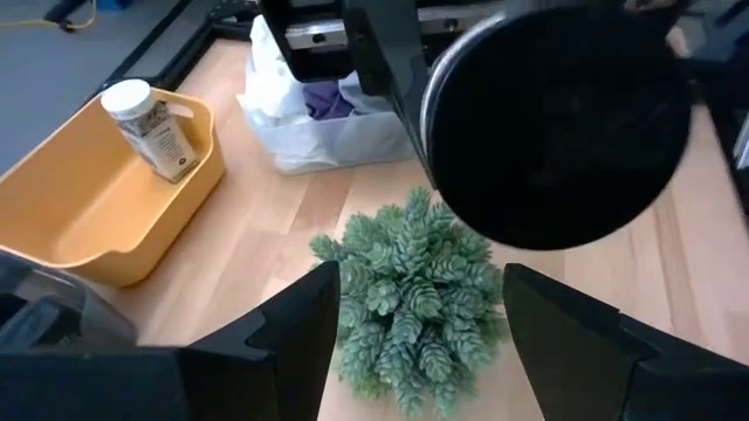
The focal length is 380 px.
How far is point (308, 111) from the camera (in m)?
0.40
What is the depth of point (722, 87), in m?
0.48
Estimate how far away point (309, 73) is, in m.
0.20
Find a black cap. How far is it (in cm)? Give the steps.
Position in the image: (550, 117)
Endpoints: (423, 154), (690, 102)
Size in the image = sqrt((690 - 423)^2 + (154 - 102)^2) = 272 px
Physical size ≈ 4.3 cm
Depth = focal length * physical size / size in the image = 380 * 4.3 / 272 = 6.0 cm
